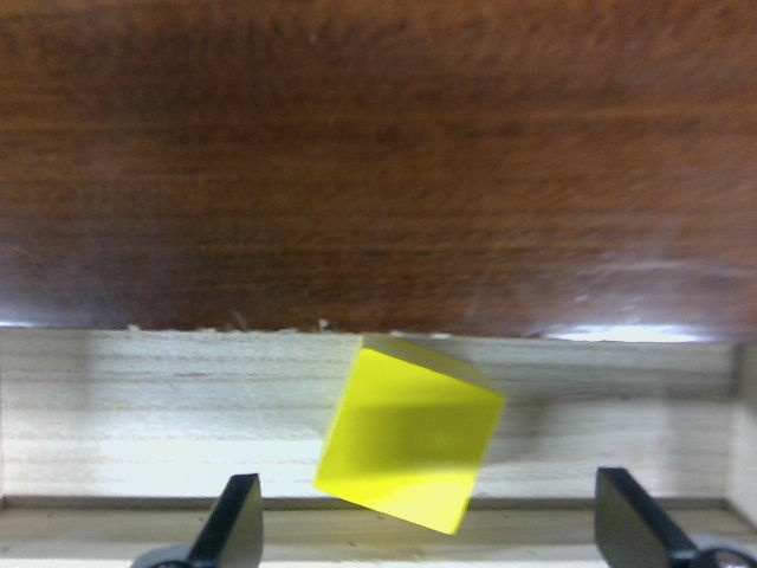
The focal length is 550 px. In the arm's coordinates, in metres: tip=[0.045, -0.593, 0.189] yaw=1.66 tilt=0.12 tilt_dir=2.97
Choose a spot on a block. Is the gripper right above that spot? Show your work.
Block: pixel (408, 438)
Where the gripper would land: (416, 452)
Gap right in the image ≈ -0.003 m
Gap up in the image ≈ 0.005 m
Image right, in the arm's axes = (cos(yaw), sin(yaw)) = (cos(1.66), sin(1.66)) = (-0.089, 0.996)
Image up, in the arm's axes = (-sin(yaw), cos(yaw)) = (-0.996, -0.089)
Move = gap right * image right + gap up * image up = -0.003 * (-0.089, 0.996) + 0.005 * (-0.996, -0.089) = (-0.005, -0.003) m
New position = tip + move = (0.045, -0.593) + (-0.005, -0.003) = (0.040, -0.596) m
Distance to move = sqrt((-0.005)^2 + (-0.003)^2) = 0.006 m
Lined up (within 0.02 m)? 0.006 < 0.02, so yes
